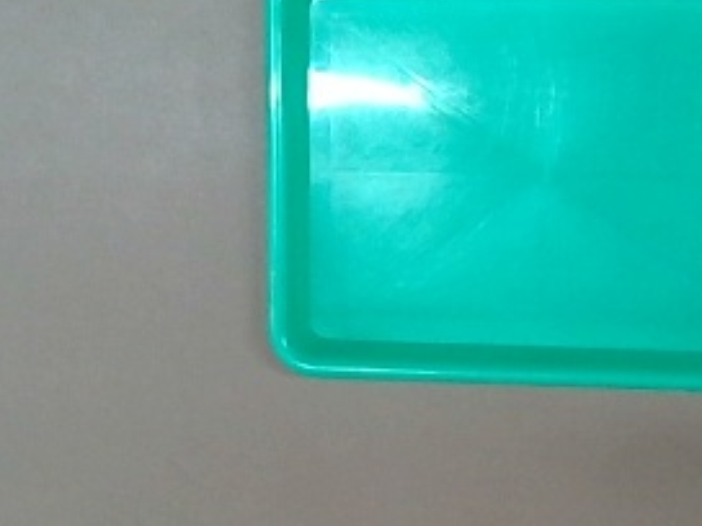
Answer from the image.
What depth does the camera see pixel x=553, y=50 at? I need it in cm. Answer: It's 60.1 cm away.
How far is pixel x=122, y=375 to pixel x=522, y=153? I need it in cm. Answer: approx 29.5 cm
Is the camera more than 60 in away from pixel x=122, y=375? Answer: No.
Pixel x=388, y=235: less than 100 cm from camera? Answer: Yes.
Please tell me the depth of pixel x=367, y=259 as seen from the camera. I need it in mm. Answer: Pixel x=367, y=259 sits about 633 mm away.
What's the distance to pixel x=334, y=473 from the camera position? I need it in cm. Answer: Looks like 65.0 cm.
